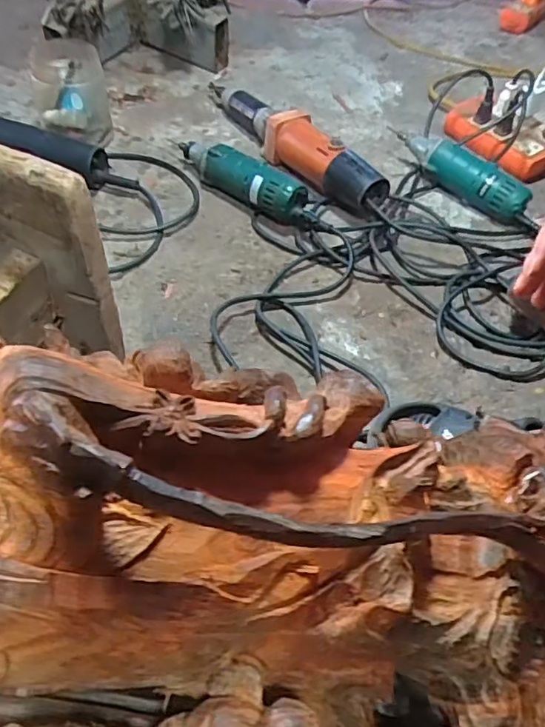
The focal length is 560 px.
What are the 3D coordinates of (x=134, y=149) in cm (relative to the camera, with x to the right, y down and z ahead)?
(-20.4, -31.7, 82.9)

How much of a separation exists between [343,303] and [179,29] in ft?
2.016

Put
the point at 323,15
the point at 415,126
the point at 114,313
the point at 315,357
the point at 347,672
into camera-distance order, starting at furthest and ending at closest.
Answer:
the point at 323,15 → the point at 415,126 → the point at 315,357 → the point at 114,313 → the point at 347,672

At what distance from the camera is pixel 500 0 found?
1197mm

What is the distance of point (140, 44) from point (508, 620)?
1.105 metres

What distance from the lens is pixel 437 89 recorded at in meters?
1.002

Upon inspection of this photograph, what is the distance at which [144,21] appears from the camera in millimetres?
1000

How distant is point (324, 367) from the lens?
59.3 centimetres

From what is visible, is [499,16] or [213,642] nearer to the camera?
[213,642]

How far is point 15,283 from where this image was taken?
15.52 inches

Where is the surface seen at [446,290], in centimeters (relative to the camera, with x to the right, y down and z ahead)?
(20.7, -8.7, 66.6)

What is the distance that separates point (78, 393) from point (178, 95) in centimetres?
89.1

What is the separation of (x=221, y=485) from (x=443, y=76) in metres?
1.071

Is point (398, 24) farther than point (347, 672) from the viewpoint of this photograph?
Yes

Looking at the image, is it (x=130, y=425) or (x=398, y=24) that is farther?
(x=398, y=24)

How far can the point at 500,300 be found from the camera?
662mm

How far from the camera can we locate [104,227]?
694 millimetres

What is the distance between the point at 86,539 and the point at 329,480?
108 millimetres

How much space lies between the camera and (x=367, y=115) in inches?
37.59

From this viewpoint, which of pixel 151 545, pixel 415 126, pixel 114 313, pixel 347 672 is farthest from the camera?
pixel 415 126

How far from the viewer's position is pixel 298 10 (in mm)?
1209

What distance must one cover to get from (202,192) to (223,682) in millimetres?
654

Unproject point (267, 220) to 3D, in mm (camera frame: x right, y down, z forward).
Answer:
(-6, -186, 733)
